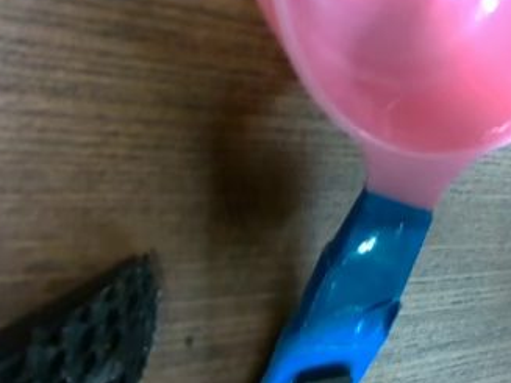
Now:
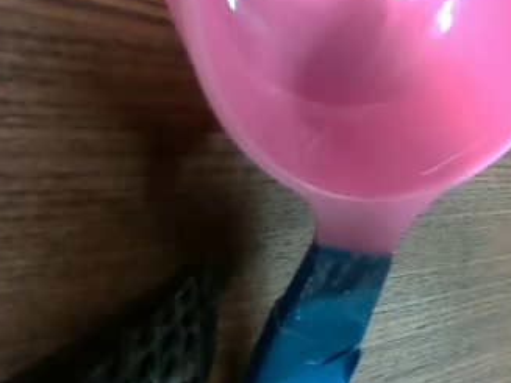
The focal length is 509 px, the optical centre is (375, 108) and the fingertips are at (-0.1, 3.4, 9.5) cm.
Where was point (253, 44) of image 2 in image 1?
[317, 14]
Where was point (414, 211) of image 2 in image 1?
[456, 171]
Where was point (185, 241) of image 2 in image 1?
[244, 192]
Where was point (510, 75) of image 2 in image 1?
out of view
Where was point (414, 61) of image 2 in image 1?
[460, 38]
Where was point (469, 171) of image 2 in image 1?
[508, 138]
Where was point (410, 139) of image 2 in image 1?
[455, 105]
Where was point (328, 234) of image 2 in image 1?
[378, 182]
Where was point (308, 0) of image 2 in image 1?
out of view
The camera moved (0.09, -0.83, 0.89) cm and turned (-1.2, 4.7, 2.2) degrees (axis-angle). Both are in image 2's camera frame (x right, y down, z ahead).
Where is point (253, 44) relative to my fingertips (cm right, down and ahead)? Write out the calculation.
In image 1: (317, 14)
Lens distortion: small
Corrected for the turn = (317, 14) rotated by (1.2, -4.7, -2.2) degrees = (270, 5)
Parallax in y = 5 - 44 = -39 px
Pixels from centre = 5 - 108 = -103 px
Depth = (focal length * move down - pixels from centre * move ahead) / parallax = (509 * (-0.83) - (-103) * 0.89) / (-39) = (-422.47 - (-91.67)) / (-39) = -330.8 / (-39) = 8.5 cm
Right of the camera = (x - centre x) * depth / focal length = (253 - 375) * 8.5 / 509 = -2.0 cm
Down from the camera = (y - centre y) * depth / focal length = (44 - 108) * 8.5 / 509 = -1.1 cm
Offset = (right, down, depth) - fingertips = (-2.0, -1.1, 8.5) - (-0.1, 3.4, 9.5) = (-1.9, -4.5, -1.0) cm
Between the fingers? no
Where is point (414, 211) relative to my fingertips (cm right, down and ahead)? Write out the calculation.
In image 1: (456, 171)
Lens distortion: small
Corrected for the turn = (456, 171) rotated by (1.2, -4.7, -2.2) degrees = (416, 157)
Parallax in y = 157 - 211 = -54 px
Pixels from centre = 157 - 108 = 49 px
Depth = (focal length * move down - pixels from centre * move ahead) / parallax = (509 * (-0.83) - 49 * 0.89) / (-54) = (-422.47 - 43.61) / (-54) = -466.08 / (-54) = 8.6 cm
Right of the camera = (x - centre x) * depth / focal length = (414 - 375) * 8.6 / 509 = 0.7 cm
Down from the camera = (y - centre y) * depth / focal length = (211 - 108) * 8.6 / 509 = 1.7 cm
Offset = (right, down, depth) - fingertips = (0.7, 1.7, 8.6) - (-0.1, 3.4, 9.5) = (0.8, -1.7, -0.9) cm
Between the fingers? no
